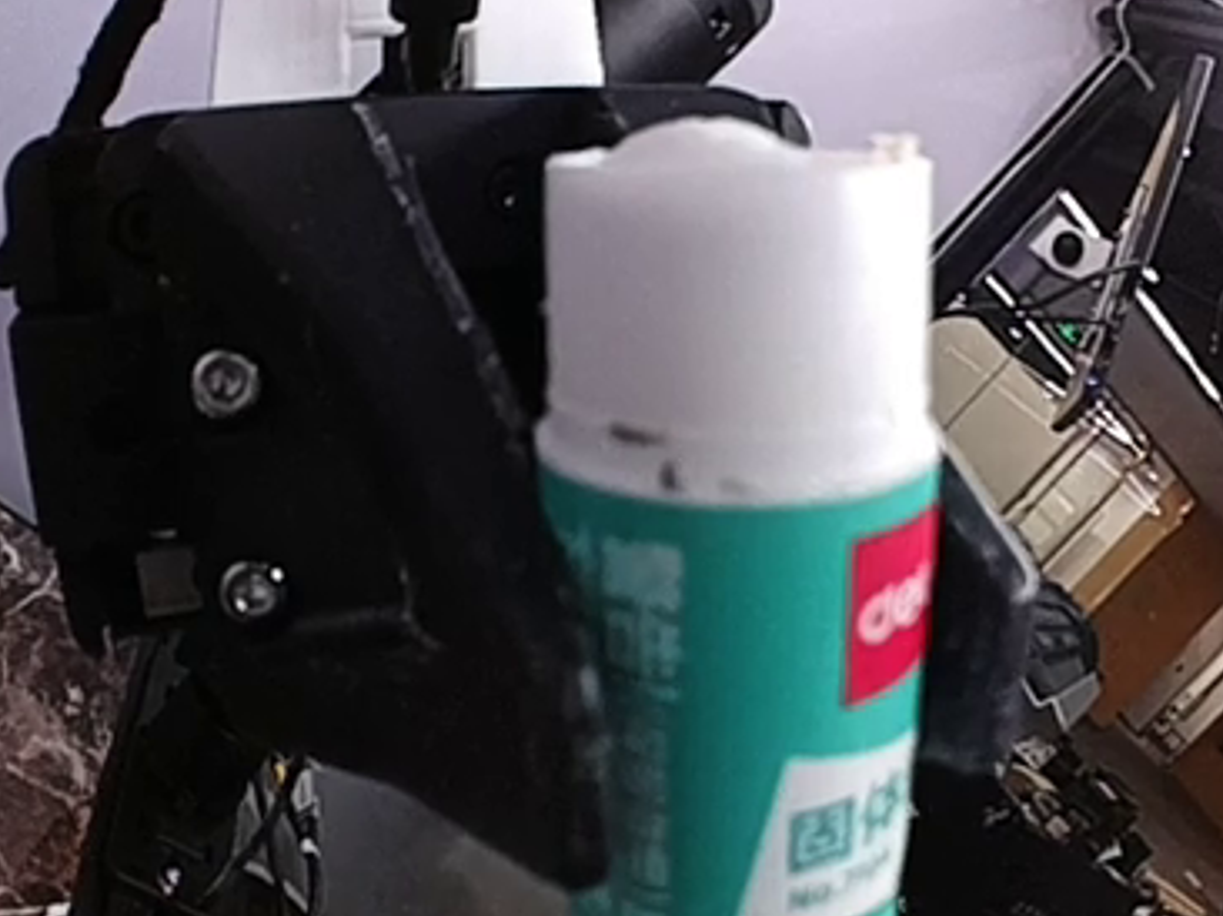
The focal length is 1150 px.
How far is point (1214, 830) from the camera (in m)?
4.806
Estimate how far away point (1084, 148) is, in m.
0.760
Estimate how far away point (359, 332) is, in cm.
8.2
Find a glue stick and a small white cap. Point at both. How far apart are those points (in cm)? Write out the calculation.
Glue stick: at (736, 436), depth ≈ 6.0 cm
Small white cap: at (736, 272), depth ≈ 5.7 cm
Difference across the image ≈ 0.8 cm
Depth difference = 6.0 - 5.7 = 0.3 cm
Distance = sqrt(difference across the image^2 + depth difference^2) = sqrt(0.8^2 + 0.3^2) = 0.9 cm
